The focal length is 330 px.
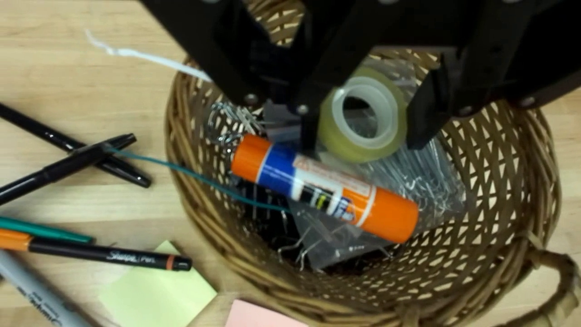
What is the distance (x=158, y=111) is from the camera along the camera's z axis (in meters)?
0.268

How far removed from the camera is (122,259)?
22.6 centimetres

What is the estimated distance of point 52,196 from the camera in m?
0.238

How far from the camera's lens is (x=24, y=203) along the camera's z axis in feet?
0.771

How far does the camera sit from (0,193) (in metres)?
0.212

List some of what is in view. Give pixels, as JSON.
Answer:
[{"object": "glue stick", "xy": [324, 188]}, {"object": "basket", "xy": [499, 190]}]

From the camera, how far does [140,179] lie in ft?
0.795
